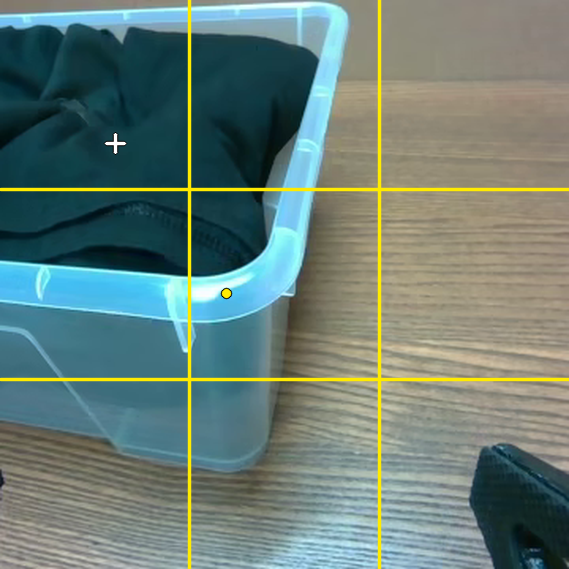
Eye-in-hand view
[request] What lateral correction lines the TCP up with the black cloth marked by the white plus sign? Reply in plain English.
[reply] Roughly 0.047 metres to the left for the black cloth marked by the white plus sign.
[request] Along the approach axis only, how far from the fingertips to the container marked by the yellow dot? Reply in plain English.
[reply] Roughly 0.055 metres ahead of the tips.
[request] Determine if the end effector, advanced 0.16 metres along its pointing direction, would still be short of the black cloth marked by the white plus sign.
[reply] No
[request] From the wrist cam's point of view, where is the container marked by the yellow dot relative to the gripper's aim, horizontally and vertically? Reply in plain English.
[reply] Approximately 0.003 metres to the left and 0.010 metres up.
